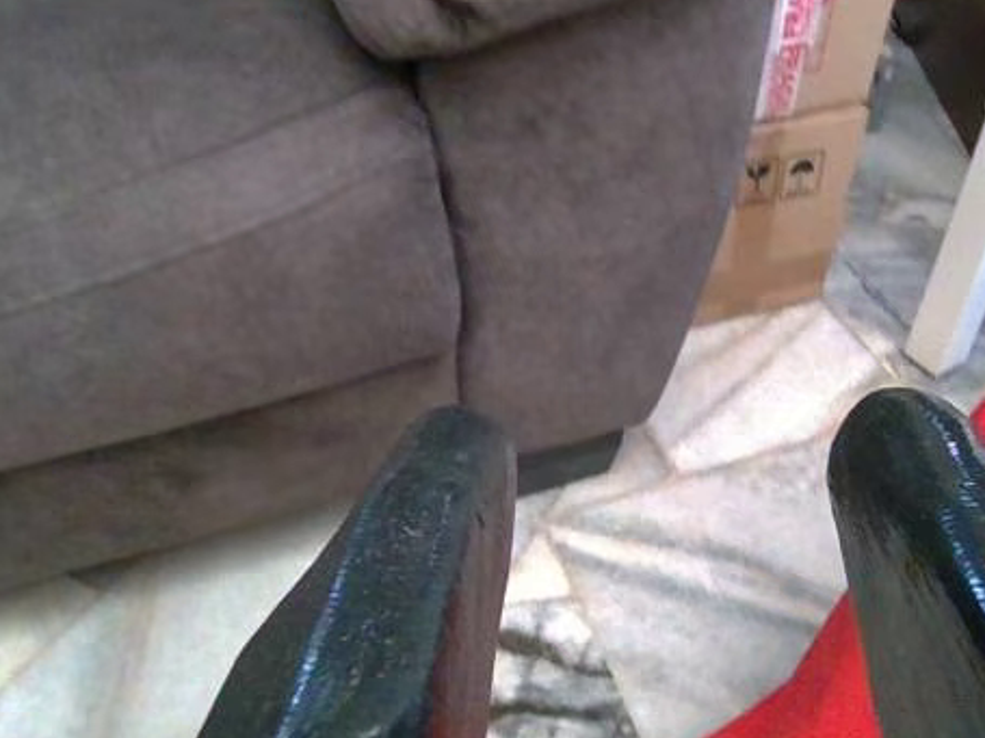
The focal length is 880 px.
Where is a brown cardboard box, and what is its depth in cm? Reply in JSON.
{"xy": [786, 221], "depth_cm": 96.0}
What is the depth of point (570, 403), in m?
0.726
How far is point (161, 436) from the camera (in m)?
0.584
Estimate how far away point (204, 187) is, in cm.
47.2
